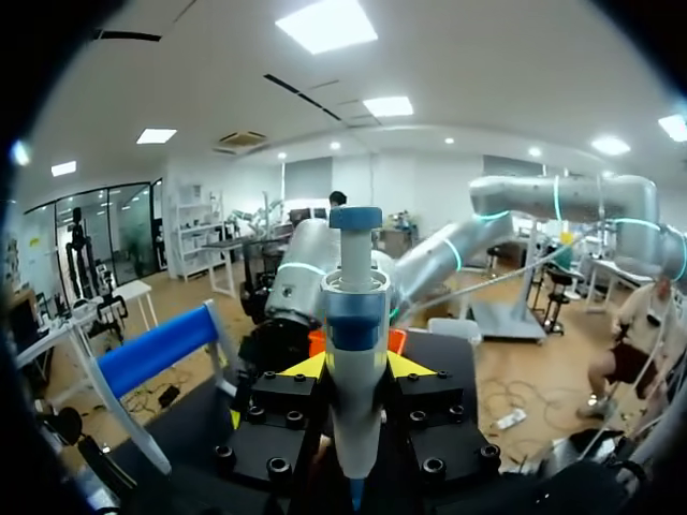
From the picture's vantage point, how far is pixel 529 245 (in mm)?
1799

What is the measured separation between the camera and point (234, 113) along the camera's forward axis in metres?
2.31

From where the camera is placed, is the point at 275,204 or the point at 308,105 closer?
the point at 308,105

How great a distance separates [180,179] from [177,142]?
3.436 ft

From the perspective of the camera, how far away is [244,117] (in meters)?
2.54

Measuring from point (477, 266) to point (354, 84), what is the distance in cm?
232.4

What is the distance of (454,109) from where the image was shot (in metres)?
2.43

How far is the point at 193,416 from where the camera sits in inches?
13.90

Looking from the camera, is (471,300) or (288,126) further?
(288,126)

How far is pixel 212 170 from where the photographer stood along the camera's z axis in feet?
13.64

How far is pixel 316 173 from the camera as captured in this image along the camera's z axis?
5.77 metres

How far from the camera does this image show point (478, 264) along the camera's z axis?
1677 millimetres

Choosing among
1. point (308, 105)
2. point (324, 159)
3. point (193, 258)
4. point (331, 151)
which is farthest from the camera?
point (324, 159)

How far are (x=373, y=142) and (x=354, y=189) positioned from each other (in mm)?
1442

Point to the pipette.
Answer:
(354, 311)

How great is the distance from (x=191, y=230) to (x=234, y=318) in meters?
2.56

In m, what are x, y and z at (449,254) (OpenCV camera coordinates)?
(0.200, -0.024, 0.444)

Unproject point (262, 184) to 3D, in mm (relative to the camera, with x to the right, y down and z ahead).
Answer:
(-2511, -2298, 5699)
